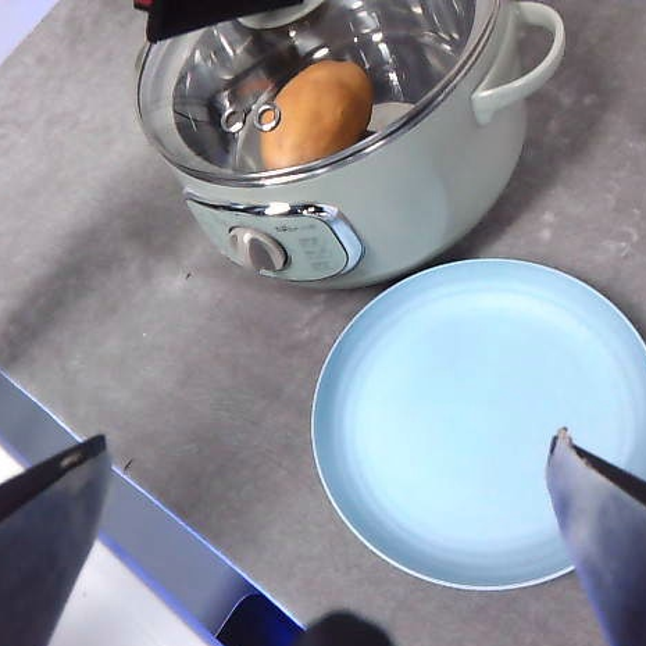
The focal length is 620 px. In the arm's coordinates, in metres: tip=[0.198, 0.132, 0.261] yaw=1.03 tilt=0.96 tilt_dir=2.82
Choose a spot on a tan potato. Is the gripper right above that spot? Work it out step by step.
Tan potato: pixel (325, 104)
Spot straight below the gripper: (464, 615)
Offset right in the picture ~ -0.045 m
Offset up in the picture ~ 0.289 m
Picture right, in the arm's axes = (cos(yaw), sin(yaw)) = (cos(1.03), sin(1.03)) = (0.515, 0.857)
Picture up, in the arm's axes = (-sin(yaw), cos(yaw)) = (-0.857, 0.515)
Move = offset right * picture right + offset up * picture up = -0.045 * (0.515, 0.857) + 0.289 * (-0.857, 0.515) = (-0.271, 0.110) m
Target = tip + move = (0.198, 0.132) + (-0.271, 0.110) = (-0.073, 0.242) m
Length of the move = sqrt((-0.271)**2 + 0.110**2) = 0.292 m
Lined up (within 0.02 m)? 0.292 >= 0.02, so no
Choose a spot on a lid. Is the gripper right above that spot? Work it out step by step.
Lid: pixel (211, 82)
Spot straight below the gripper: (464, 615)
Offset right in the picture ~ -0.134 m
Offset up in the picture ~ 0.350 m
Picture right, in the arm's axes = (cos(yaw), sin(yaw)) = (cos(1.03), sin(1.03)) = (0.515, 0.857)
Picture up, in the arm's axes = (-sin(yaw), cos(yaw)) = (-0.857, 0.515)
Move = offset right * picture right + offset up * picture up = -0.134 * (0.515, 0.857) + 0.350 * (-0.857, 0.515) = (-0.369, 0.065) m
Target = tip + move = (0.198, 0.132) + (-0.369, 0.065) = (-0.171, 0.197) m
Length of the move = sqrt((-0.369)**2 + 0.065**2) = 0.375 m
Lined up (within 0.02 m)? 0.375 >= 0.02, so no
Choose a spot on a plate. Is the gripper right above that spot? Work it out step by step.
Plate: pixel (449, 385)
Spot straight below the gripper: (464, 615)
Offset right in the picture ~ 0.006 m (measured parallel to the ground, though from here the point appears left of the landing spot)
Offset up in the picture ~ 0.131 m
Picture right, in the arm's axes = (cos(yaw), sin(yaw)) = (cos(1.03), sin(1.03)) = (0.515, 0.857)
Picture up, in the arm's axes = (-sin(yaw), cos(yaw)) = (-0.857, 0.515)
Move = offset right * picture right + offset up * picture up = 0.006 * (0.515, 0.857) + 0.131 * (-0.857, 0.515) = (-0.109, 0.073) m
Target = tip + move = (0.198, 0.132) + (-0.109, 0.073) = (0.089, 0.205) m
Length of the move = sqrt((-0.109)**2 + 0.073**2) = 0.131 m
Lined up (within 0.02 m)? 0.131 >= 0.02, so no
